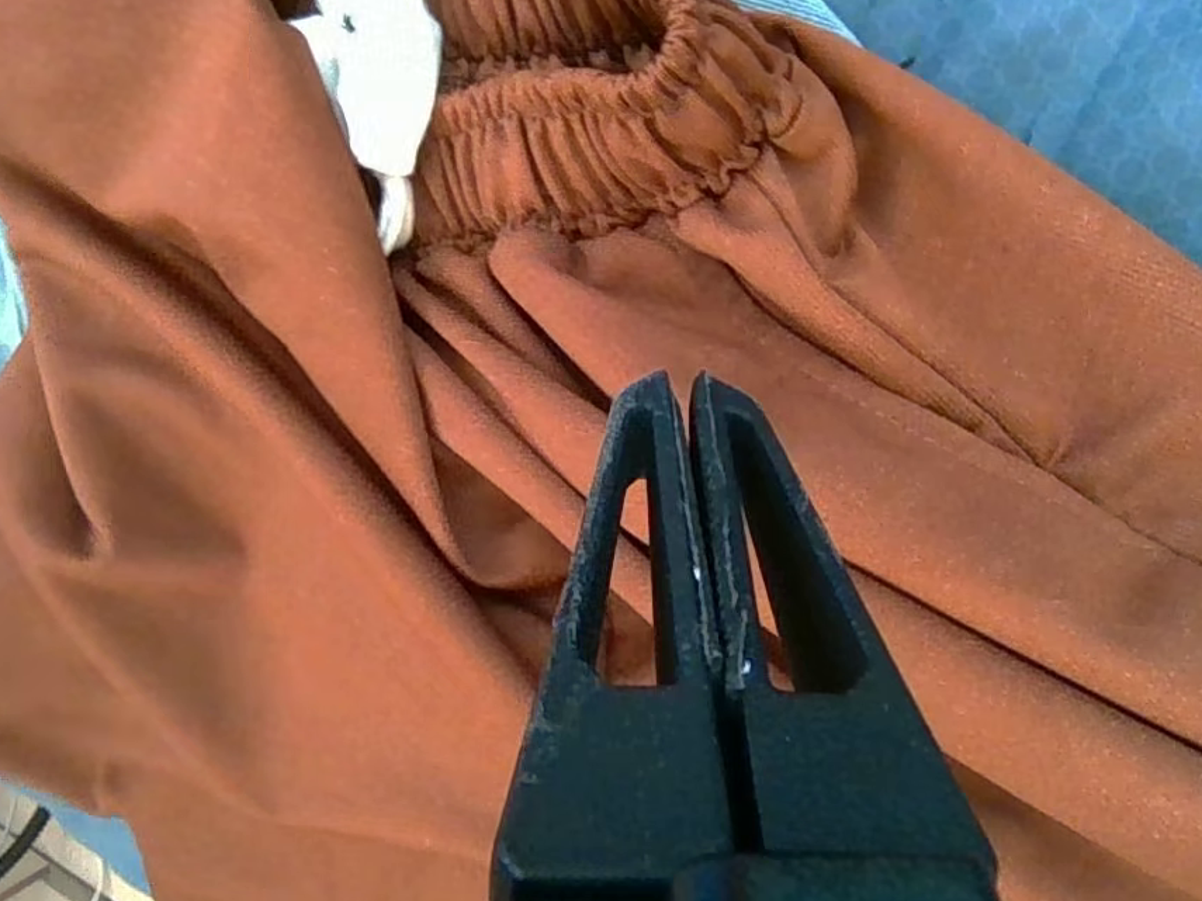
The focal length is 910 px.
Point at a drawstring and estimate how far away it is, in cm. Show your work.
Pixel: (371, 31)
Edge pixels: (327, 89), (440, 43)
Size in pixels = √((440 − 327)² + (89 − 43)²) = 122 px
Actual size ≈ 2.7 cm
Distance from the camera = focal length × actual size / size in pixels = 910 × 2.7 / 122 = 20.1 cm
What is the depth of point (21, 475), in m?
0.230
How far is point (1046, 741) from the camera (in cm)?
15.6
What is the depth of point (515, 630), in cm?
20.6
